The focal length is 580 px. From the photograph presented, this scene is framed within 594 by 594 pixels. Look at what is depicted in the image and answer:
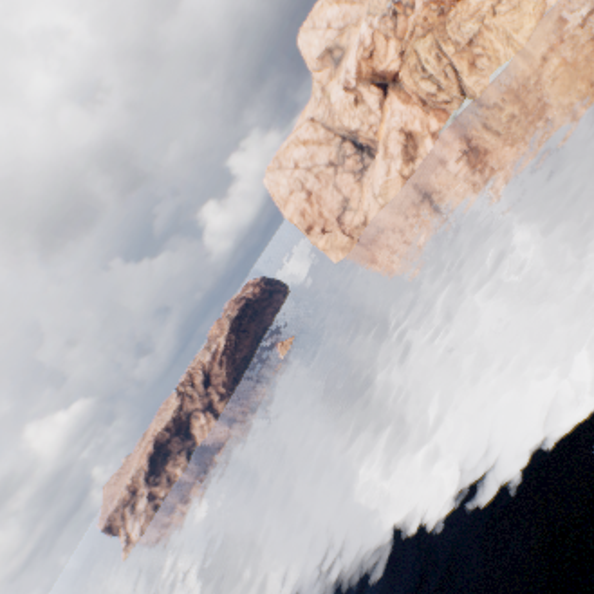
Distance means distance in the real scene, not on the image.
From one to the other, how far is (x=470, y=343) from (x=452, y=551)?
902 inches

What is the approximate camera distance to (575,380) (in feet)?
130

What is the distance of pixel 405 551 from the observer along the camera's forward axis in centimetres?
4724

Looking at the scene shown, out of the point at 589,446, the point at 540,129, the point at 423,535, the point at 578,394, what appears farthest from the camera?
the point at 540,129

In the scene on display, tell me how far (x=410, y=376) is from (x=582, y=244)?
85.9ft

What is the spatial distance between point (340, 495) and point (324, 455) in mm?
12767

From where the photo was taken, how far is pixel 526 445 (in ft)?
133

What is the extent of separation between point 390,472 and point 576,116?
47.5 meters

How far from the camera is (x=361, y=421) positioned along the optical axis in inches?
2889

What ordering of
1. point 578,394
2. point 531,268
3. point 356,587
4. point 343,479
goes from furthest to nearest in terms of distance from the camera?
point 343,479 > point 531,268 > point 356,587 > point 578,394

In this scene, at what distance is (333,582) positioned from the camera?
5595cm

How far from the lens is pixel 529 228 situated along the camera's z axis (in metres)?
60.7

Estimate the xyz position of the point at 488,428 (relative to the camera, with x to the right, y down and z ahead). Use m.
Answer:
(16.31, 11.16, 46.27)

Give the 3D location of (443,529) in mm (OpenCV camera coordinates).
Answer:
(11859, 18739, 44053)

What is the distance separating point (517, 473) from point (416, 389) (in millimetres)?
24657

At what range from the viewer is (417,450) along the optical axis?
55.3 metres

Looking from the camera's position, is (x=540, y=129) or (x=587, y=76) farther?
(x=540, y=129)

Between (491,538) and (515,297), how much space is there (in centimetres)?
2532

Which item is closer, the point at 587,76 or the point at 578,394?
the point at 578,394

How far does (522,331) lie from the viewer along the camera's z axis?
1971 inches

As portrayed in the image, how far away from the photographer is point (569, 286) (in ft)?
155

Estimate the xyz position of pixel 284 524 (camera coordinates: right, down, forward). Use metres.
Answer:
(-1.22, 30.80, 77.72)
